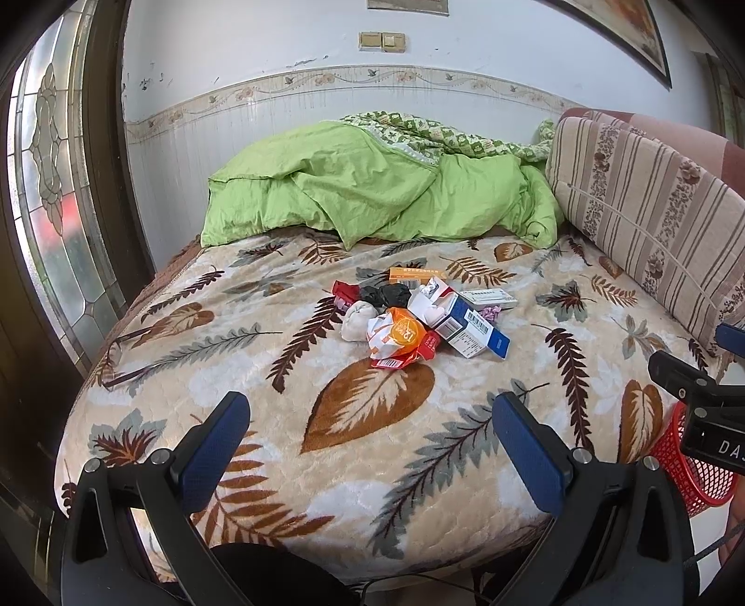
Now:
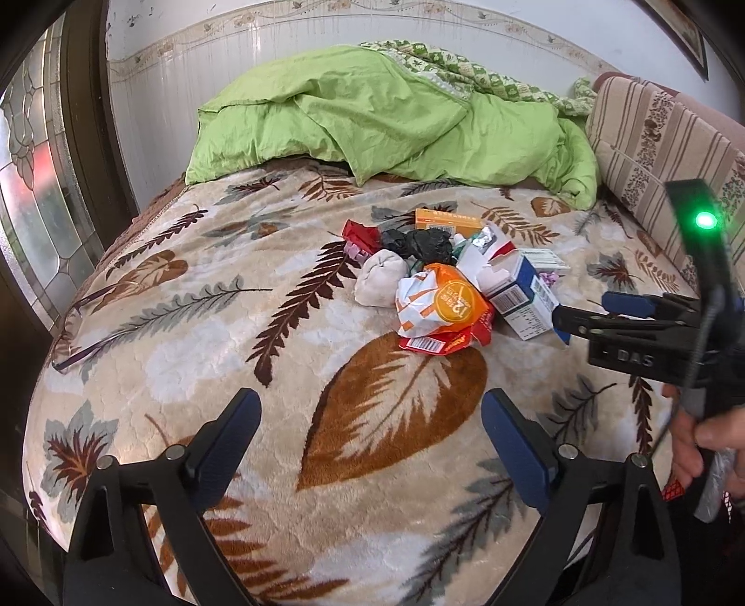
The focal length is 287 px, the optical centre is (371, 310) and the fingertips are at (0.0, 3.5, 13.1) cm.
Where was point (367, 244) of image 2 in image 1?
[350, 298]
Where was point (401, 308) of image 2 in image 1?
[369, 338]
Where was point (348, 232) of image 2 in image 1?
[335, 290]
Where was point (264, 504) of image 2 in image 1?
[278, 464]
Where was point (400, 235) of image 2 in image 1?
[373, 290]
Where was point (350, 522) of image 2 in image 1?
[335, 473]
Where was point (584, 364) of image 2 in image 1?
[518, 371]
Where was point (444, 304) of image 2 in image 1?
[397, 334]
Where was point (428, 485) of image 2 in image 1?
[388, 449]
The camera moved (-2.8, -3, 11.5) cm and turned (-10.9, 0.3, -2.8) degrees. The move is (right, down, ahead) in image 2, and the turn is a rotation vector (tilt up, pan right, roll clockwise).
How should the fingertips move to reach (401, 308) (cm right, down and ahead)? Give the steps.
Same point in image 1: (369, 338)
Lens distortion: small
Without the rotation = (369, 338) rotated by (10.9, -0.3, 2.8) degrees = (367, 283)
Parallax in x = 367 - 401 = -34 px
Pixels from centre = 367 - 371 = -4 px
Depth = (focal length · move right - pixels from centre · move ahead) / parallax = (287 · (-2.8) - (-4) · 11.5) / (-34) = (-803.6 - (-46)) / (-34) = -757.6 / (-34) = 22.3 cm
Right of the camera = (x - centre x) · depth / focal length = (401 - 371) · 22.3 / 287 = 2.3 cm
Down from the camera = (y - centre y) · depth / focal length = (308 - 310) · 22.3 / 287 = -0.2 cm
Offset = (right, down, depth) - fingertips = (2.3, -0.2, 22.3) - (0.0, 3.5, 13.1) = (2.3, -3.7, 9.2) cm
Would closing now pinch that exact spot? no
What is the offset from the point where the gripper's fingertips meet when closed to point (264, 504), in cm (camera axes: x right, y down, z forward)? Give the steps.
Same point in image 1: (278, 464)
Lens distortion: too large to triangulate
Depth by eye ≈ 14.6 cm
Right of the camera ≈ -7.0 cm
Down from the camera ≈ 12.6 cm
Offset = (right, down, depth) - fingertips = (-7.0, 12.6, 14.6) - (0.0, 3.5, 13.1) = (-7.0, 9.1, 1.5) cm
Would closing now pinch that exact spot? no
